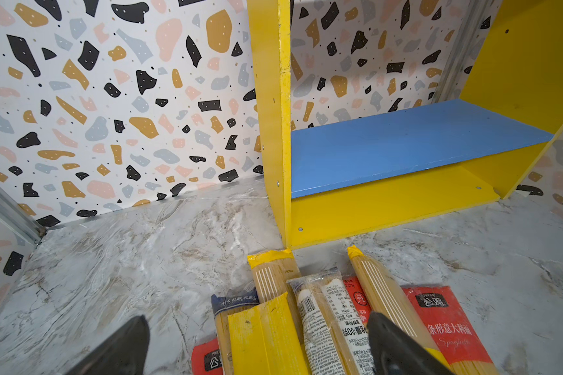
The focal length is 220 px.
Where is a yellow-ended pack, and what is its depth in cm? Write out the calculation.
Location: (268, 360)
Edge pixels: (232, 358), (298, 340)
Span in pixels = √((298 − 232)² + (358 − 340)²) = 68 px
Real span ≈ 8.3 cm
Distance = focal length × real span ÷ span in pixels = 220 × 8.3 ÷ 68 = 26.9 cm
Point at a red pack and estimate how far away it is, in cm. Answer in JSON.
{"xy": [435, 303], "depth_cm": 32.3}
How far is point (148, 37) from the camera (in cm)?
42.4
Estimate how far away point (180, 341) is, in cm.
35.2
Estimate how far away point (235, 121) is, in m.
0.565
